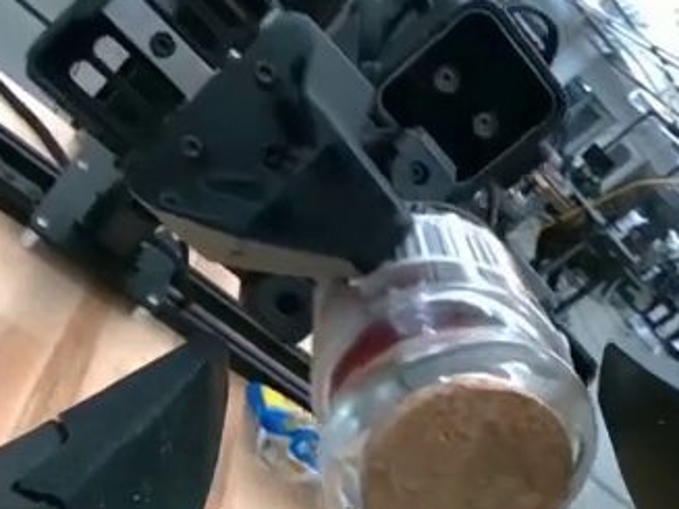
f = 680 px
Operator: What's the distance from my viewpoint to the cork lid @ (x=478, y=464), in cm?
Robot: about 9.0 centimeters
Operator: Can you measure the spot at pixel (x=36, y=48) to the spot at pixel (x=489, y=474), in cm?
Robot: about 14.5 centimeters
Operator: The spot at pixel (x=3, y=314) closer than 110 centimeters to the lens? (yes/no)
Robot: yes
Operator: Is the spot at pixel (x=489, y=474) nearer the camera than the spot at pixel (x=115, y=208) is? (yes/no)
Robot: yes
